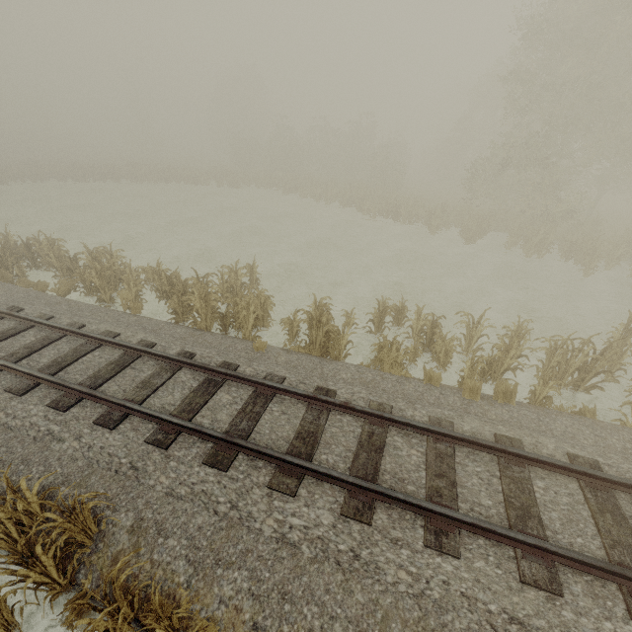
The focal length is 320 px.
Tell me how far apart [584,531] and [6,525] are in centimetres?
838

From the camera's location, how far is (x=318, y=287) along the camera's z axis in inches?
563

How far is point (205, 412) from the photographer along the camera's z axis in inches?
252

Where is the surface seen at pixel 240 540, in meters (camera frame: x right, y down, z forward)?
(-1.09, 3.25, 4.57)

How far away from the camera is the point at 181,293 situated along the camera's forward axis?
35.4 feet

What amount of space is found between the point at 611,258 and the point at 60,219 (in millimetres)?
34301

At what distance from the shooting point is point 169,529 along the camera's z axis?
4.65 m

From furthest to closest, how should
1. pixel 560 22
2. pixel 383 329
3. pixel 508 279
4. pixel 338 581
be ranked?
pixel 560 22 > pixel 508 279 > pixel 383 329 > pixel 338 581

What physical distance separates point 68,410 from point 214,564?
14.3ft

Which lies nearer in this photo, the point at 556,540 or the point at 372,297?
the point at 556,540

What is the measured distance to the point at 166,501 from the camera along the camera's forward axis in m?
5.01

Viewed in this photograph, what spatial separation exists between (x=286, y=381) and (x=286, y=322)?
2.92 meters

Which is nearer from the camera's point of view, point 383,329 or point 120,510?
point 120,510

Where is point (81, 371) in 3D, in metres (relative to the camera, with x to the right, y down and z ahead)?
(-5.42, 1.29, 7.30)

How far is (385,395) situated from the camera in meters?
7.05

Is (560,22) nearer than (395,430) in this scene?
No

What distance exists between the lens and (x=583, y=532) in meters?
4.69

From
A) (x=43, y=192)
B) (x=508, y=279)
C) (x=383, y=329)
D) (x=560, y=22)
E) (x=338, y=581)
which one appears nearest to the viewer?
(x=338, y=581)

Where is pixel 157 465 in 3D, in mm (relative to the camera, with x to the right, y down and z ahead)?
(-2704, 2552, 5391)

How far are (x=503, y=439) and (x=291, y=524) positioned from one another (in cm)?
420

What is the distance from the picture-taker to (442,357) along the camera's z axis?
8.80 metres

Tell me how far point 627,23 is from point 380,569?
79.2ft
